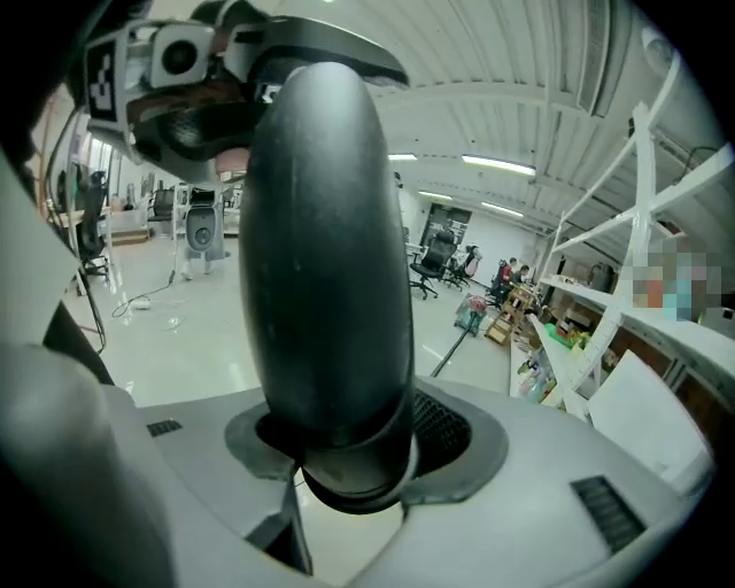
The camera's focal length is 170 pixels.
What's the depth to the spot at (448, 196)?
(A) 31 feet
(B) 16 feet
(B) 16 feet
Tell me the distance between the camera and the spot at (457, 341).
(A) 6 feet
(B) 9 feet
(A) 6 feet
Tell me the distance from the viewpoint to the spot at (461, 262).
(A) 3 feet
(B) 13 feet
(C) 6 feet
(D) 26 feet
(B) 13 feet
If you measured from the camera, would the spot at (521, 300) or the spot at (479, 157) be closer?
(A) the spot at (521, 300)
(B) the spot at (479, 157)
(A) the spot at (521, 300)
Tell me the distance between the camera and the spot at (451, 183).
(A) 15 feet
(B) 26 feet
(A) 15 feet
distance camera the spot at (431, 257)
(A) 10 feet
(B) 5 feet
(A) 10 feet
